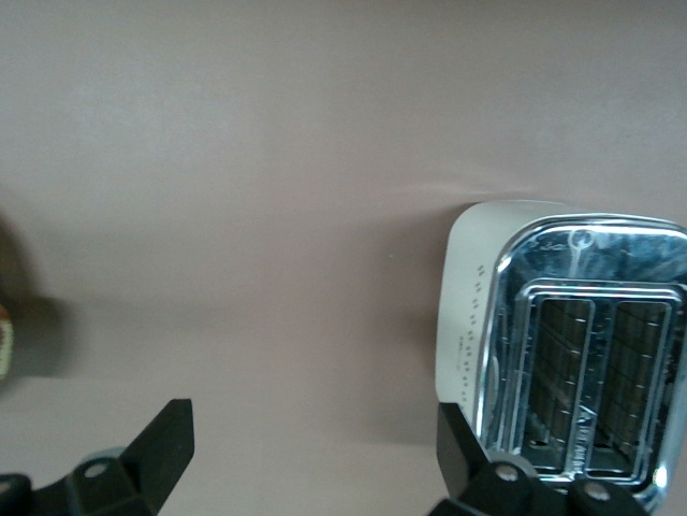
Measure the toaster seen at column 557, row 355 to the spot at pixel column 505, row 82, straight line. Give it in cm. It's about 27.7 centimetres.
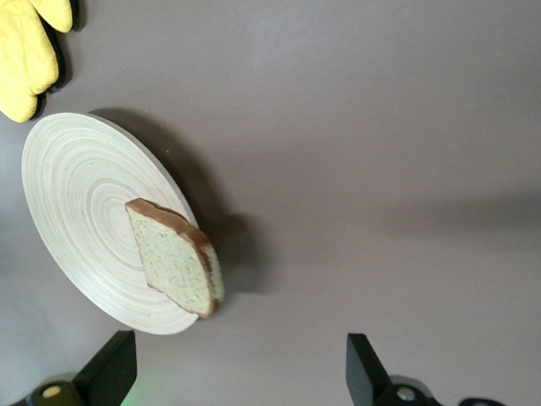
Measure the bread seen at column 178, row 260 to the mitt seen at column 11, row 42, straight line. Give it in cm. It's about 31.5 centimetres.
